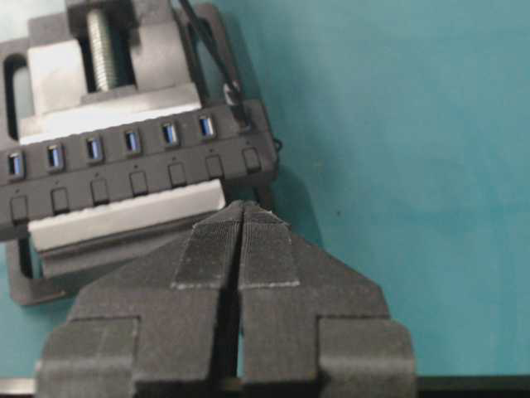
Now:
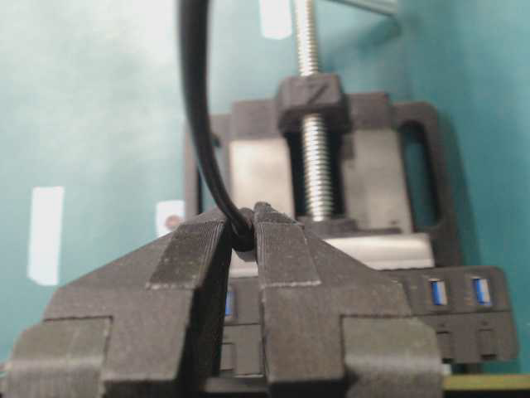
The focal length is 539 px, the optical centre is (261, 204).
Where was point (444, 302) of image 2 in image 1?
[211, 132]
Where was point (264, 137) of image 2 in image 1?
[58, 41]
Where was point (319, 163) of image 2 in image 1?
[103, 47]
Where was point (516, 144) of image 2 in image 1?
[291, 28]
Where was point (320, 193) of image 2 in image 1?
[105, 70]
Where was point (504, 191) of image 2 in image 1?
[284, 65]
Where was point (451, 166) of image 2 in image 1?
[238, 52]
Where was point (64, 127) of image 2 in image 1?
out of view
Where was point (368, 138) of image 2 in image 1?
[152, 30]
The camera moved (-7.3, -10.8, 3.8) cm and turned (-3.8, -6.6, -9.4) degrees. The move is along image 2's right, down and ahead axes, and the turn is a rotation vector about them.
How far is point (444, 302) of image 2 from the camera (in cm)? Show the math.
Match in image 1: (211, 132)
Lens distortion: small
Without the rotation = (211, 132) rotated by (3.8, 6.6, 9.4) degrees = (288, 93)
Disparity in y = 93 − 302 = -209 px
Pixels from centre = 93 − 204 = -111 px
Depth = (focal length × move down − pixels from centre × move ahead) / disparity = (539 × (-10.8) − (-111) × 3.8) / (-209) = (-5821.2 − (-421.8)) / (-209) = -5399.4 / (-209) = 25.8 cm
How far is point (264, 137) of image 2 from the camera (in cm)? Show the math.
Match in image 1: (58, 41)
Lens distortion: small
Without the rotation = (58, 41) rotated by (3.8, 6.6, 9.4) degrees = (154, -19)
Disparity in y = -19 − 137 = -156 px
Pixels from centre = -19 − 204 = -223 px
Depth = (focal length × move down − pixels from centre × move ahead) / disparity = (539 × (-10.8) − (-223) × 3.8) / (-156) = (-5821.2 − (-847.4)) / (-156) = -4973.8 / (-156) = 31.9 cm
